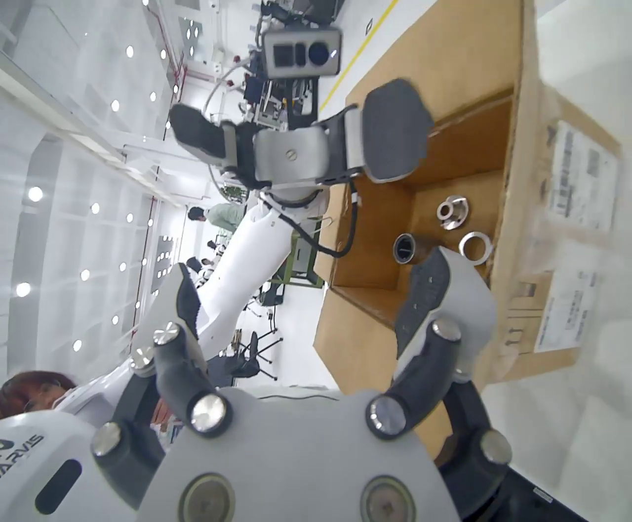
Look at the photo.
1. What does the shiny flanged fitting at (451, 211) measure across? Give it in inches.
About 1.9 inches
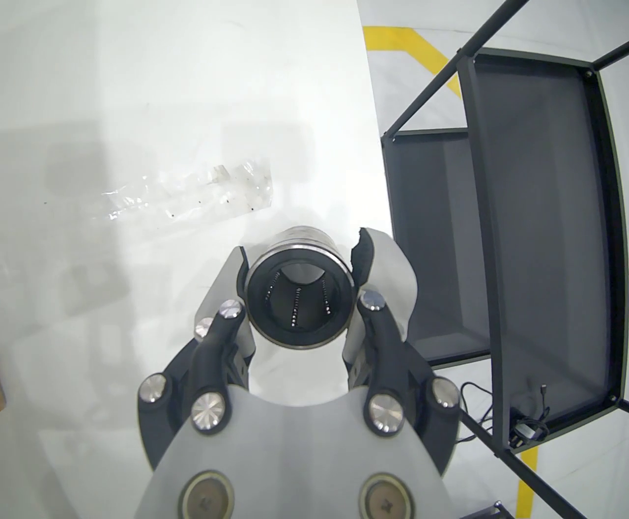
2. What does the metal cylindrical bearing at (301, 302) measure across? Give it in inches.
About 1.9 inches
